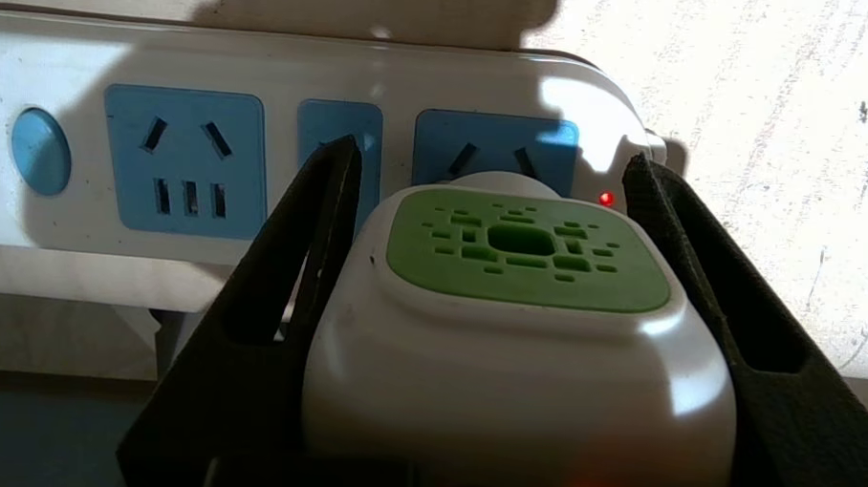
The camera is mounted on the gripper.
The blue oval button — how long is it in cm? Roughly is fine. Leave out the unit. 2
